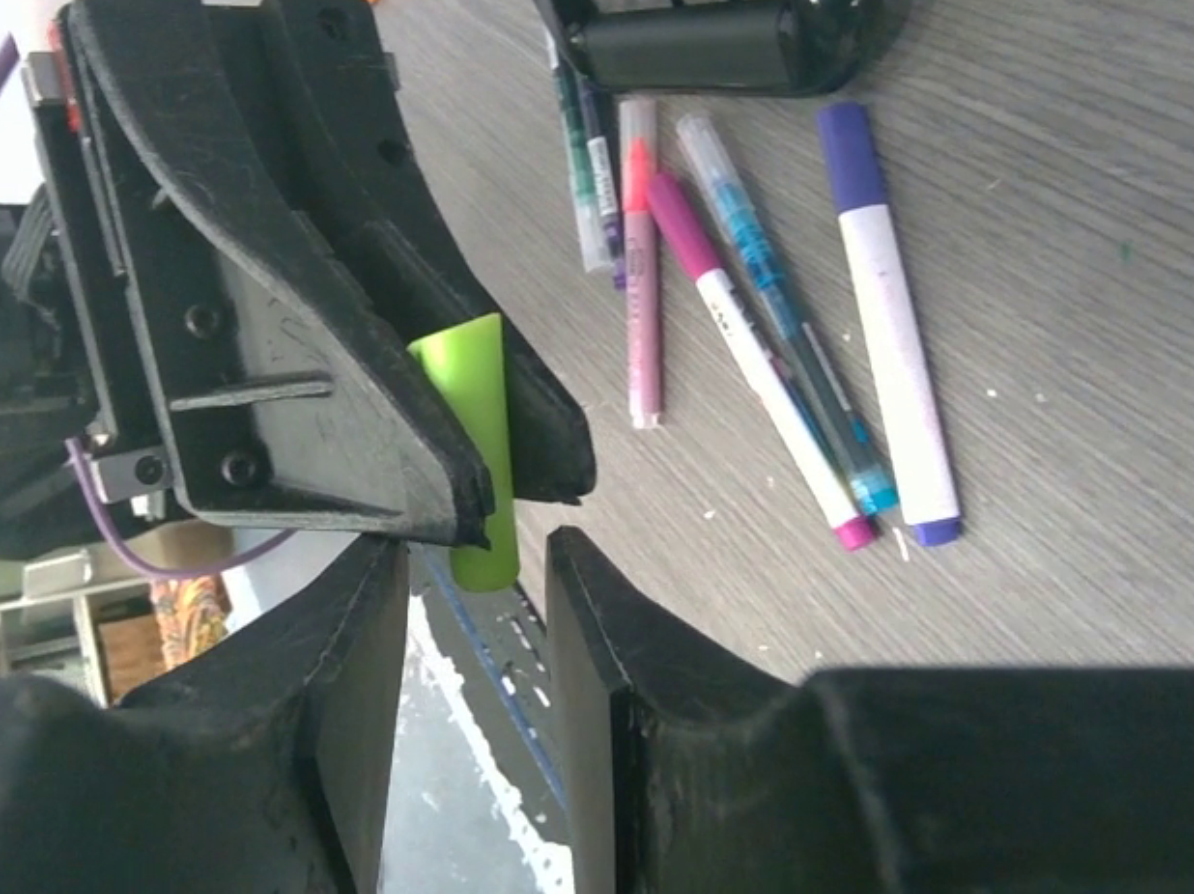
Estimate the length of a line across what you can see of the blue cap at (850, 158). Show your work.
Physical size ≈ 3.0 cm
Edge pixels: (838, 103), (862, 206)
Size in pixels = √((862 - 838)² + (206 - 103)²) = 106 px
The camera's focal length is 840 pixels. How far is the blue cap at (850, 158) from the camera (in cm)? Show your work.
Distance = focal length · physical size / size in pixels = 840 · 3.0 / 106 = 23.8 cm
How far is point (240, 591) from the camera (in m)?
1.028
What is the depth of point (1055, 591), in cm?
20.1
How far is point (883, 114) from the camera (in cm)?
22.4
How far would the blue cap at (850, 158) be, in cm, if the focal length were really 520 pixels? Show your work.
Distance = focal length · physical size / size in pixels = 520 · 3.0 / 106 = 14.7 cm
